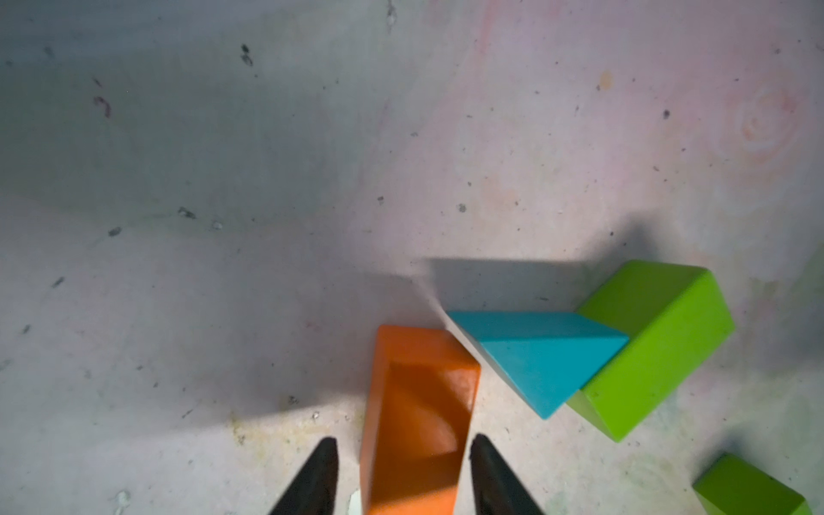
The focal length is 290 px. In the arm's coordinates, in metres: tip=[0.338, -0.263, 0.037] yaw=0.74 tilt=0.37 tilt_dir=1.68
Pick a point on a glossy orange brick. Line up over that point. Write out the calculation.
Glossy orange brick: at (425, 369)
Going straight down, the gripper lands at: (405, 434)
Offset right in the image ≈ 0.002 m
Offset up in the image ≈ 0.026 m
Image right, in the arm's axes = (cos(yaw), sin(yaw)) = (cos(0.74), sin(0.74)) = (0.738, 0.674)
Image up, in the arm's axes = (-sin(yaw), cos(yaw)) = (-0.674, 0.738)
Move = offset right × image right + offset up × image up = 0.002 × (0.738, 0.674) + 0.026 × (-0.674, 0.738) = (-0.016, 0.021) m
Target = tip + move = (0.338, -0.263) + (-0.016, 0.021) = (0.322, -0.242) m
Distance to move = √((-0.016)² + 0.021²) = 0.026 m
Lined up already (within 0.02 m)? 0.026 ≥ 0.02, so no
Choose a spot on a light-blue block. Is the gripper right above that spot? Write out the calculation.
Light-blue block: at (547, 351)
Going straight down, the gripper lands at: (405, 434)
Offset right in the image ≈ 0.044 m
Offset up in the image ≈ 0.026 m
Image right, in the arm's axes = (cos(yaw), sin(yaw)) = (cos(0.74), sin(0.74)) = (0.738, 0.674)
Image up, in the arm's axes = (-sin(yaw), cos(yaw)) = (-0.674, 0.738)
Move = offset right × image right + offset up × image up = 0.044 × (0.738, 0.674) + 0.026 × (-0.674, 0.738) = (0.015, 0.049) m
Target = tip + move = (0.338, -0.263) + (0.015, 0.049) = (0.353, -0.214) m
Distance to move = √(0.015² + 0.049²) = 0.051 m
Lined up (within 0.02 m)? 0.051 ≥ 0.02, so no
